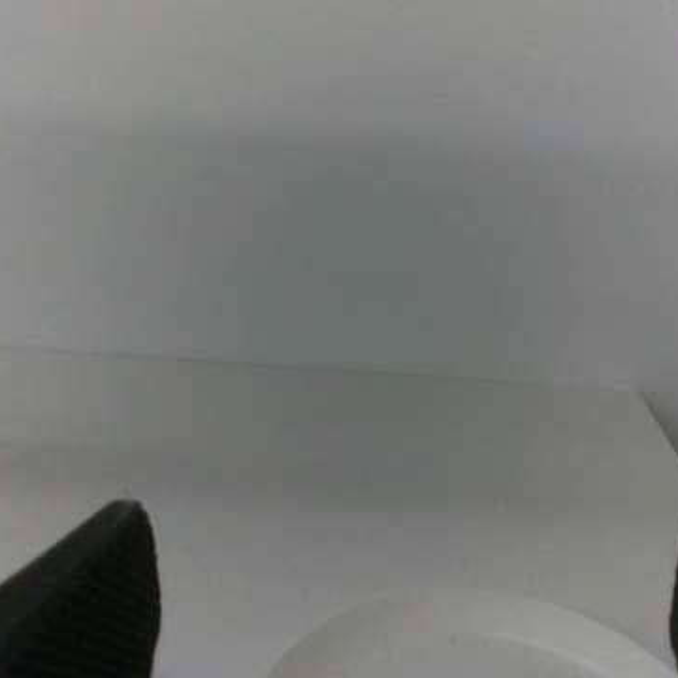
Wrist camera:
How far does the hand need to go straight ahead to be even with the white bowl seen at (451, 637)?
8.5 inches
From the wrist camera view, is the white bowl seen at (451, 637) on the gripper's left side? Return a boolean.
False
